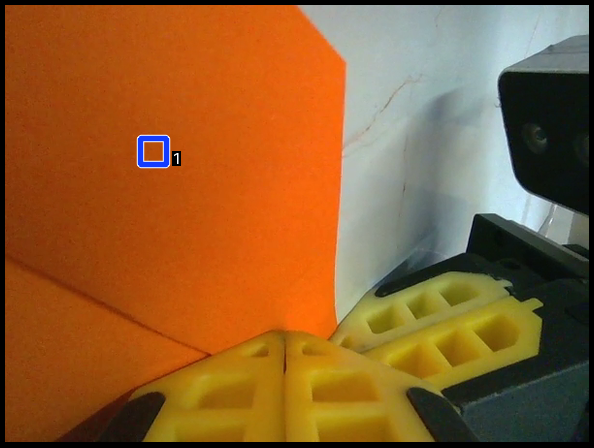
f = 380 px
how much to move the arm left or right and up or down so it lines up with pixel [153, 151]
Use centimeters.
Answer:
2.0 cm to the left / 5.5 cm up.
